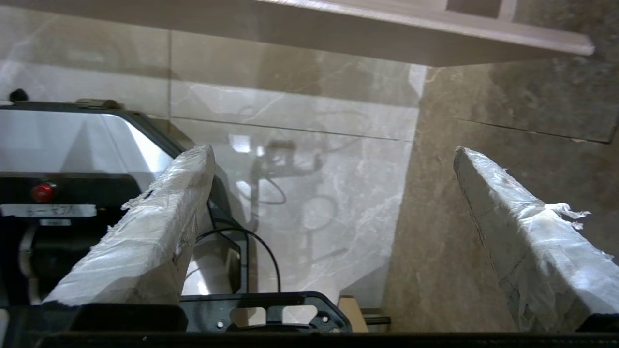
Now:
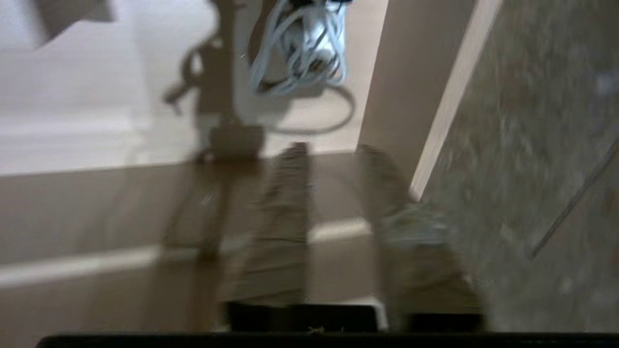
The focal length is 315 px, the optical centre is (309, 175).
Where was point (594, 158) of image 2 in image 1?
out of view
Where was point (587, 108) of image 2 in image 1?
out of view
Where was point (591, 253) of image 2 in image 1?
out of view
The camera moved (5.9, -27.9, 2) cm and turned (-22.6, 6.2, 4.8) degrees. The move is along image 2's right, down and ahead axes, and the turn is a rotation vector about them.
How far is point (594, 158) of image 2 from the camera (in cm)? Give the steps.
Match in image 1: out of view, so can't triangulate
Depth by eye ≈ 21.7 cm
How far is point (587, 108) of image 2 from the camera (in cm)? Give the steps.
Match in image 1: out of view, so can't triangulate
Depth by eye ≈ 21.7 cm
